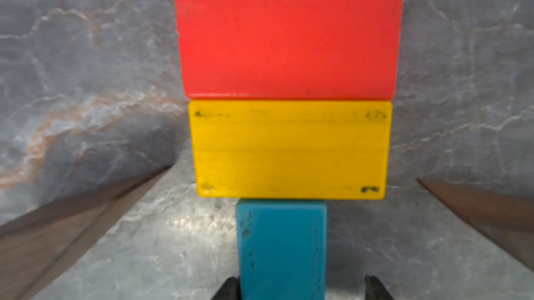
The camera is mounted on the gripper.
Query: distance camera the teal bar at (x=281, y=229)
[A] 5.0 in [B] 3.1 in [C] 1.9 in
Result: [B] 3.1 in
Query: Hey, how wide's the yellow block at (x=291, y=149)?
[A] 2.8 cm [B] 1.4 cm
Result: [A] 2.8 cm
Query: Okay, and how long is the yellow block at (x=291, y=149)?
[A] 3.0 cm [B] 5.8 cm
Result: [B] 5.8 cm
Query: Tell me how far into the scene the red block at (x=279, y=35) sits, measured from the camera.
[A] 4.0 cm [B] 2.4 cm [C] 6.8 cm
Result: [C] 6.8 cm
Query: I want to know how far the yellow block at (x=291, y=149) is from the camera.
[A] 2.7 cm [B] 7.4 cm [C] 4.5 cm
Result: [B] 7.4 cm
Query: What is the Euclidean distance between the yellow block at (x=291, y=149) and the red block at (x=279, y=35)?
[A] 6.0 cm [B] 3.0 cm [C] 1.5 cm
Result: [B] 3.0 cm
